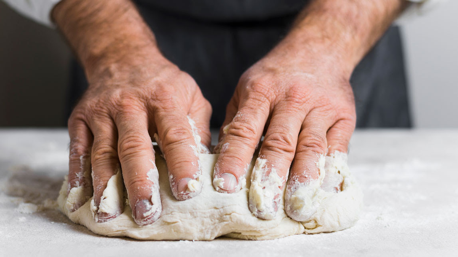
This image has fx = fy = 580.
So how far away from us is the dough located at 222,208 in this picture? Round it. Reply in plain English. The range from the camera to the dough located at 222,208 is 18 inches.
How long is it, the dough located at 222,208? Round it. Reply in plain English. The length of the dough located at 222,208 is about 9 inches.
